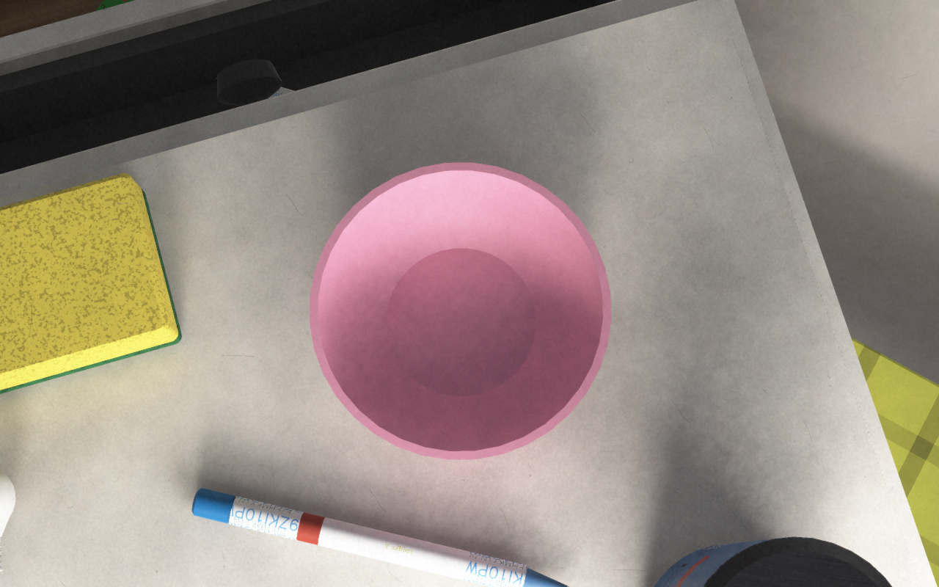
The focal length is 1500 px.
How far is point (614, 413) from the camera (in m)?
0.556
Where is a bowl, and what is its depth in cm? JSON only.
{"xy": [460, 311], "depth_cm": 55.9}
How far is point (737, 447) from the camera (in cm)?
55.3
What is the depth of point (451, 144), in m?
0.575
